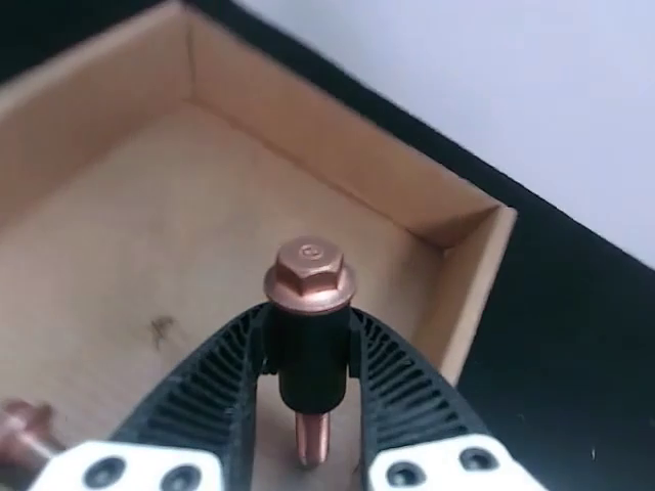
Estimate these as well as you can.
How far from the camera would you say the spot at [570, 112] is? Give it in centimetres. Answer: 22.9 centimetres.
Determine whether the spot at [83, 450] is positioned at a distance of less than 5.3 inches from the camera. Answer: Yes.
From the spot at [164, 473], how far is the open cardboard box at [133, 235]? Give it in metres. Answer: 0.133 metres.
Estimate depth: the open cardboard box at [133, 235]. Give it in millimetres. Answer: 188 millimetres.
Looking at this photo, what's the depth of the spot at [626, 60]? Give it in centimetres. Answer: 20.2 centimetres.
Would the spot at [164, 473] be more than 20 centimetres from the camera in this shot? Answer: No.
